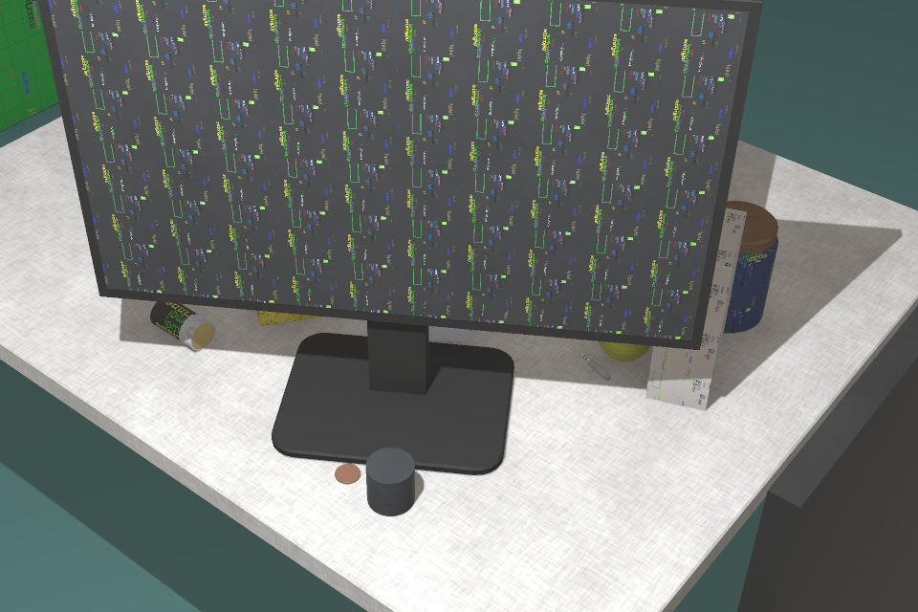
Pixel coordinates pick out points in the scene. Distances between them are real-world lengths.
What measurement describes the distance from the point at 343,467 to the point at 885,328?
1.947 ft

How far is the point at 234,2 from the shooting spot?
101.4cm

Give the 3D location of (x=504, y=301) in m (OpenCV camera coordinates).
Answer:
(0.041, -0.004, 1.176)

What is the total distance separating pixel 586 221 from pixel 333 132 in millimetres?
225

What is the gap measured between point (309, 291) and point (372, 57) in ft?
0.834

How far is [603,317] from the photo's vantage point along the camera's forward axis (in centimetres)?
117.4

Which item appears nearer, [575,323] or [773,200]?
[575,323]

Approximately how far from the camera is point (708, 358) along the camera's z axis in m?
1.238

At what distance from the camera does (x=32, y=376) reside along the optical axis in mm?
1329

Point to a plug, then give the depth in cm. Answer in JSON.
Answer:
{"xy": [597, 367], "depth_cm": 131.5}

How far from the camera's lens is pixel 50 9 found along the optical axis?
103.7 centimetres

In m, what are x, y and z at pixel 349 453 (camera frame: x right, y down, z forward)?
(-0.102, 0.137, 1.216)

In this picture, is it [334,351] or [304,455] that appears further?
[334,351]

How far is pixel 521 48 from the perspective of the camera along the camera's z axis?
1.010 m

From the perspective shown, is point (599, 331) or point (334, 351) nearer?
point (599, 331)

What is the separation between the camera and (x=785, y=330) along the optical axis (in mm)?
1374

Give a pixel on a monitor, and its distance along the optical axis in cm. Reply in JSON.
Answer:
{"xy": [408, 185], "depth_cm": 110.6}

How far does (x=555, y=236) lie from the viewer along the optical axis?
44.19 inches

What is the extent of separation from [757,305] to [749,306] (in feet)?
0.042
